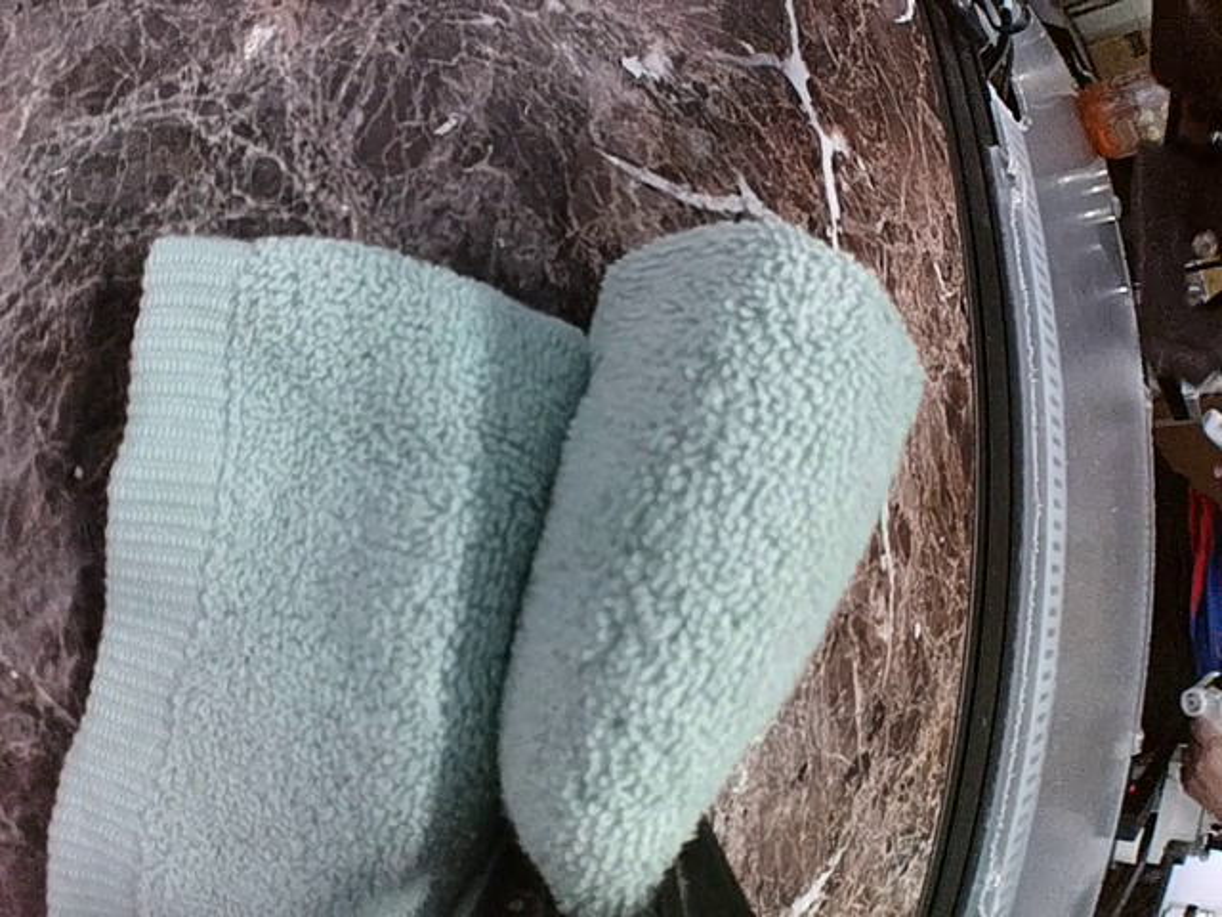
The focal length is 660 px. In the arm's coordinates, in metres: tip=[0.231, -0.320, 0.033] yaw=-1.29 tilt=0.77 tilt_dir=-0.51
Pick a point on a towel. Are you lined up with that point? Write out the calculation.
Towel: pixel (749, 405)
Spot straight below the gripper: (537, 765)
Gap right in the picture ≈ -0.007 m (measured in the arm's xy plane; from this camera angle, the point appears right of the landing spot)
Gap up in the picture ≈ 0.056 m
Picture right, in the arm's axes = (cos(yaw), sin(yaw)) = (cos(-1.29), sin(-1.29)) = (0.277, -0.961)
Picture up, in the arm's axes = (-sin(yaw), cos(yaw)) = (0.961, 0.277)
Move = gap right × picture right + gap up × picture up = -0.007 × (0.277, -0.961) + 0.056 × (0.961, 0.277) = (0.052, 0.022) m
New position = tip + move = (0.231, -0.320) + (0.052, 0.022) = (0.283, -0.298) m
Distance to move = √(0.052² + 0.022²) = 0.056 m
Lined up (within 0.02 m)? 0.056 ≥ 0.02, so no
